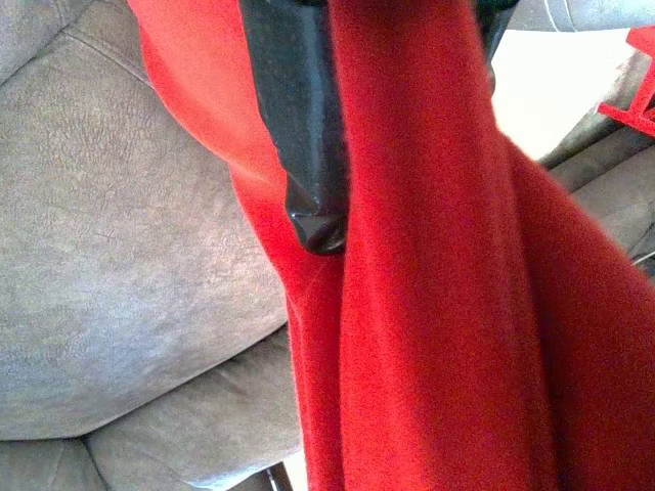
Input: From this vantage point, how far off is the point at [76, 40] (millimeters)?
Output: ~280 mm
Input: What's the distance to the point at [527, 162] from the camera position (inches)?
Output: ~2.6 in
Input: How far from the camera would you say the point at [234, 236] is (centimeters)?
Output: ~45.8 cm
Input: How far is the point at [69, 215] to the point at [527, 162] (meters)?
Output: ~0.361 m
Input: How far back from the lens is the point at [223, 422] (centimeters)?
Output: ~63.2 cm
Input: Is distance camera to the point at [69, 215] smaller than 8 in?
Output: No
